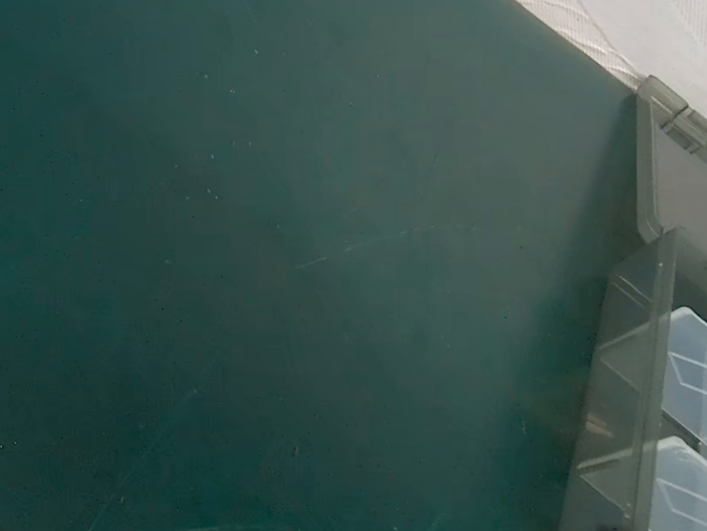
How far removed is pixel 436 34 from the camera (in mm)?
387

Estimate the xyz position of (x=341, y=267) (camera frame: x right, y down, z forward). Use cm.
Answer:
(-0.7, 0.0, 27.0)

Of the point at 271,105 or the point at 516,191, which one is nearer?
the point at 271,105

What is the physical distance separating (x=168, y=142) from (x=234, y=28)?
0.086 m

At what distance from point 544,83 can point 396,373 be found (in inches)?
10.06

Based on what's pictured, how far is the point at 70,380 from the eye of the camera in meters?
0.195

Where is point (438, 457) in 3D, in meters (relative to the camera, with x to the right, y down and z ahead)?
(0.034, 0.074, 0.252)

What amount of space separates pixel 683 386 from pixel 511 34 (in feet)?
0.821

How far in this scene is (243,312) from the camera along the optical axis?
0.237 meters

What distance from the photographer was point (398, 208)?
30.3 centimetres

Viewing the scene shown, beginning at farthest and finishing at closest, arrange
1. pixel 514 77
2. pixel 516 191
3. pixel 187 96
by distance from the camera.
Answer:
pixel 514 77 → pixel 516 191 → pixel 187 96

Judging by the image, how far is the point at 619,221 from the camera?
388mm

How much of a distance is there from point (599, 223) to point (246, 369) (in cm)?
25.2

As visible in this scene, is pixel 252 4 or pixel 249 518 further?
pixel 252 4

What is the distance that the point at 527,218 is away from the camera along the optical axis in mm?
348

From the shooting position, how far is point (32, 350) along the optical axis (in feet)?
0.635

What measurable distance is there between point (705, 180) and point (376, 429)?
352mm

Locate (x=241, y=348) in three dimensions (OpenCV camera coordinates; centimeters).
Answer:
(-4.5, 3.0, 23.0)

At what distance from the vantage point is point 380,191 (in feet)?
0.992

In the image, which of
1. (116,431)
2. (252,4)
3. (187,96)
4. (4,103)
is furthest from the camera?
(252,4)

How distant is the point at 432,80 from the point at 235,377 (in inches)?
8.75

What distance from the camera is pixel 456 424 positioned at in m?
0.263
